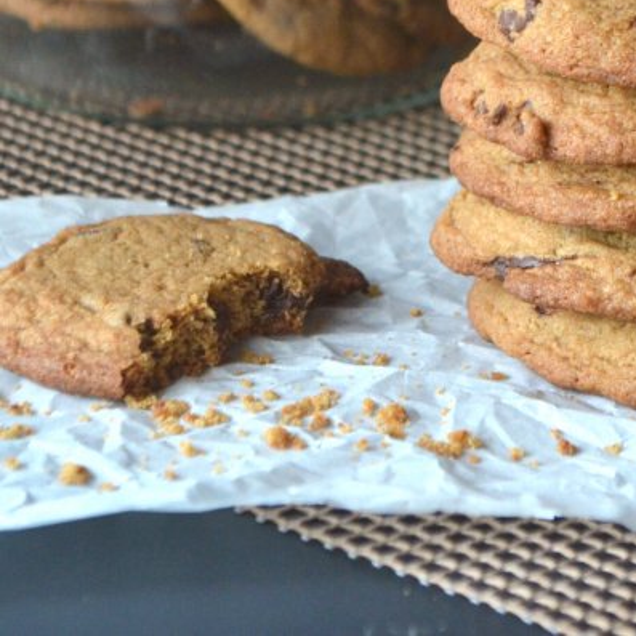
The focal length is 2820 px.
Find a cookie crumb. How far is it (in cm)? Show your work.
Pixel: (450, 444)
Edges: (418, 446), (483, 442)
Apparent size = sqrt((483 - 418)^2 + (446 - 442)^2) = 65 px
Real size ≈ 1.1 cm
Distance from the camera = focal length * real size / apparent size = 2820 * 1.1 / 65 = 47.7 cm
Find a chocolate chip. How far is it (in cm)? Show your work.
Pixel: (515, 265)
Edges: (492, 268), (547, 260)
Apparent size = sqrt((547 - 492)^2 + (268 - 260)^2) = 56 px
Real size ≈ 1.0 cm
Distance from the camera = focal length * real size / apparent size = 2820 * 1.0 / 56 = 50.4 cm
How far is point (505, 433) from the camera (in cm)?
50.6
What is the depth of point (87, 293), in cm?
52.6
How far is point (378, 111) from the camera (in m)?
0.67
